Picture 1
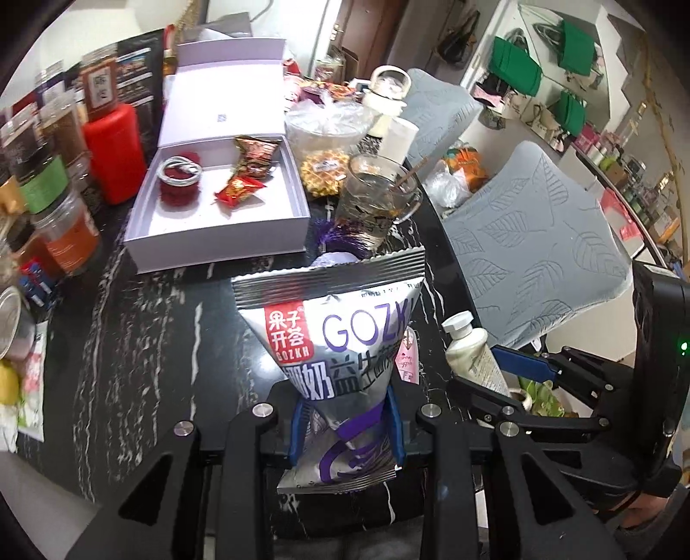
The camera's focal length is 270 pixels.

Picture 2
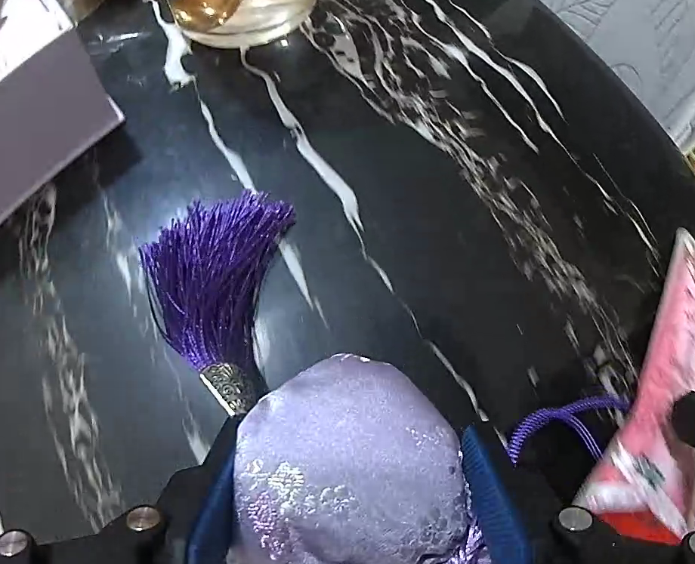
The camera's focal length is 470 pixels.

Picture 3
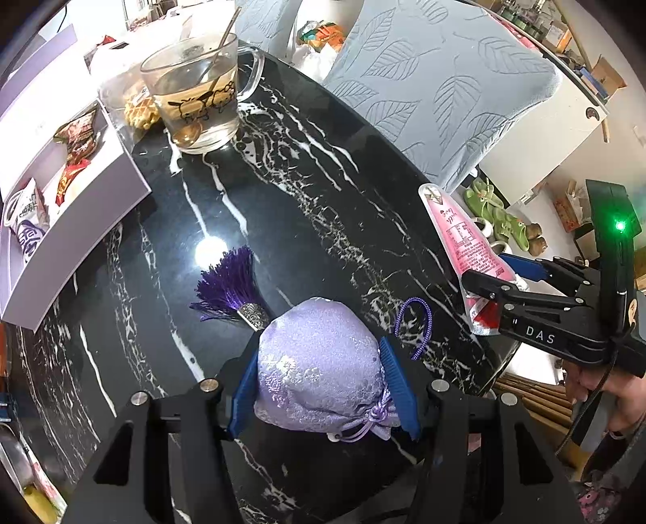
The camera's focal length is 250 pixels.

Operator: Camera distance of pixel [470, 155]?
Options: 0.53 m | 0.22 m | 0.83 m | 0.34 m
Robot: 0.34 m
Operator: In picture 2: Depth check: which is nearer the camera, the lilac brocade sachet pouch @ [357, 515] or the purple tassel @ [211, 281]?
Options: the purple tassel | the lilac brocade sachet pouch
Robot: the lilac brocade sachet pouch
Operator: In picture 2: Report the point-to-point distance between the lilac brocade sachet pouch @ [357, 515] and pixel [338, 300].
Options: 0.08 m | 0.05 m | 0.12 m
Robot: 0.08 m
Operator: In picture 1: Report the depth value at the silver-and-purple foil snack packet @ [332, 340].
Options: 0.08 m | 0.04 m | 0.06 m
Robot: 0.08 m
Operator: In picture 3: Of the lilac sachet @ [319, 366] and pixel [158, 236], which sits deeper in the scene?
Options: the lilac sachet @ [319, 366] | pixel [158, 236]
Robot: pixel [158, 236]
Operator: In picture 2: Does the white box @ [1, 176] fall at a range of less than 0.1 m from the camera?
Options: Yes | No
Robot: No
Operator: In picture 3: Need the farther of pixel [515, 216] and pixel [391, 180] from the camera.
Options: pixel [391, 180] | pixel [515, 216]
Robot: pixel [515, 216]
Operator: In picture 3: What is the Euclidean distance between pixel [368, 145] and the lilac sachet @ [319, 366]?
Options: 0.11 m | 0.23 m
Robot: 0.23 m
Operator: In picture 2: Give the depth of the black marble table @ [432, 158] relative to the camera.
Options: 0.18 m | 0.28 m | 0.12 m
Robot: 0.18 m
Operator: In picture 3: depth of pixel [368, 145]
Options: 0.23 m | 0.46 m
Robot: 0.23 m
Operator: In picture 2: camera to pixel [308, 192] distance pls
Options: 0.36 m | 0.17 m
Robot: 0.17 m
